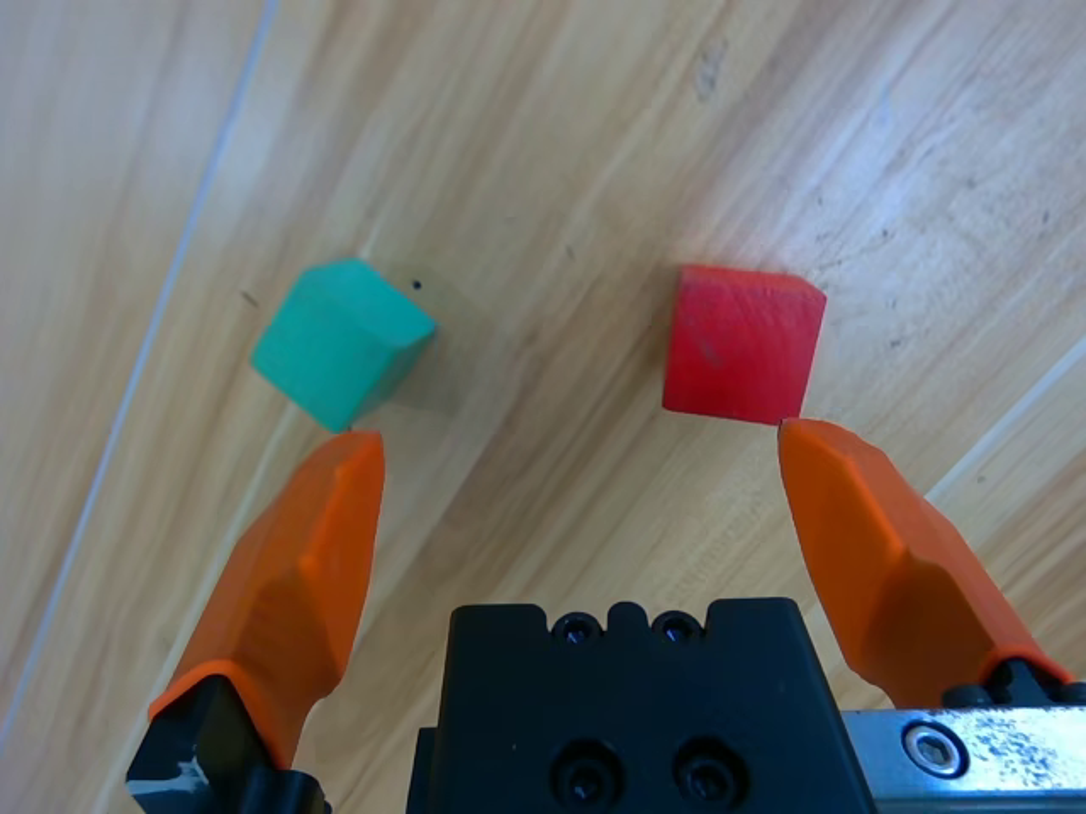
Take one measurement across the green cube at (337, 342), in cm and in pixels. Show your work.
Actual size: about 5.5 cm
Opposite edges: (290, 400), (388, 282)
Size in the image = sqrt((388 - 290)^2 + (400 - 282)^2) = 153 px
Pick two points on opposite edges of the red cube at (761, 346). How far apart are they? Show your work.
Actual size: about 4.0 cm
Opposite edges: (670, 334), (813, 354)
Size in the image = sqrt((813 - 670)^2 + (354 - 334)^2) = 144 px
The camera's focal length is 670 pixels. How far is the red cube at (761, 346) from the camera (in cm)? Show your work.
Distance = focal length * actual size / size in the image = 670 * 4.0 / 144 = 18.6 cm
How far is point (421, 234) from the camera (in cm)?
24.0
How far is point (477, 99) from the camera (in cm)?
22.2
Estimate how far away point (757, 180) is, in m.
0.213
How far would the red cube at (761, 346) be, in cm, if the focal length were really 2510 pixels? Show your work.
Distance = focal length * actual size / size in the image = 2510 * 4.0 / 144 = 69.7 cm
